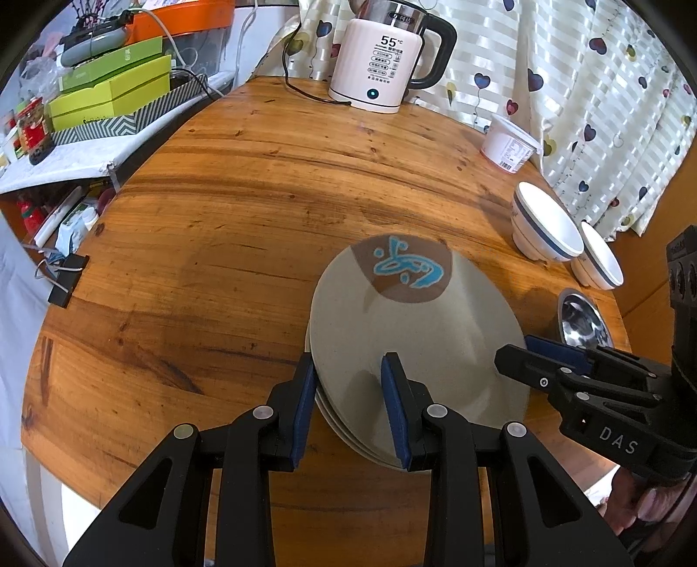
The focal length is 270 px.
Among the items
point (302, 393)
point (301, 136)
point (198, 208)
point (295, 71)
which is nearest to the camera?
point (302, 393)

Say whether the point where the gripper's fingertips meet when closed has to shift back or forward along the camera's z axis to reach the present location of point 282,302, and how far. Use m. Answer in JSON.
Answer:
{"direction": "forward", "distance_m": 0.042}

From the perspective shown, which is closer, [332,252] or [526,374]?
[526,374]

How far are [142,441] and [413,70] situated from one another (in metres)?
0.62

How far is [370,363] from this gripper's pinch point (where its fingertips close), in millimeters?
13

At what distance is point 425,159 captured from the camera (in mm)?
334

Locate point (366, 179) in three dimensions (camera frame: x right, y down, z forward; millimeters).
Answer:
(22, -122, 269)

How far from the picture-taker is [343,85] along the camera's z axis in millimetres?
380

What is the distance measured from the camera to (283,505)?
10.8 cm

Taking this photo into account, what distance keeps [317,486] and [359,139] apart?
0.37 m

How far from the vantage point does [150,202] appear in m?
0.19

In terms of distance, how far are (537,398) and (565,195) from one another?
0.98m

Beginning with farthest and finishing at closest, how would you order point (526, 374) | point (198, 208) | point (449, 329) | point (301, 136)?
point (301, 136), point (198, 208), point (449, 329), point (526, 374)

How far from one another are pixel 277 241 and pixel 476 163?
1.265ft

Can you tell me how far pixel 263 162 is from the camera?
0.25m

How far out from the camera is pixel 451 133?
45.3cm

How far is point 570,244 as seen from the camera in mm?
245

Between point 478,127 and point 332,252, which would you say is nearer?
point 332,252

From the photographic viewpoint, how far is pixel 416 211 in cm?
25.8

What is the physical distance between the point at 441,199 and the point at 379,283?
189mm

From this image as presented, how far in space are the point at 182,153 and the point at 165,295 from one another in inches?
7.62

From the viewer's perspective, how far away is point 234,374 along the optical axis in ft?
0.46

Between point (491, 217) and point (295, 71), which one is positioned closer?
point (491, 217)

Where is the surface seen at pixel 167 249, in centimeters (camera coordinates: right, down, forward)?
(-13.7, -3.3, 17.2)

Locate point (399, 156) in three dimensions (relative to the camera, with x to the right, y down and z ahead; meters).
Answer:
(0.070, -0.180, 0.318)

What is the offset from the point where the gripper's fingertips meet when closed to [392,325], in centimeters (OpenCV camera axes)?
(2.5, -1.7, 1.3)

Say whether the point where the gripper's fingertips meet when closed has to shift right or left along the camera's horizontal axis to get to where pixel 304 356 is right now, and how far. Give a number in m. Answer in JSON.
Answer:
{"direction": "left", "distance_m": 0.018}
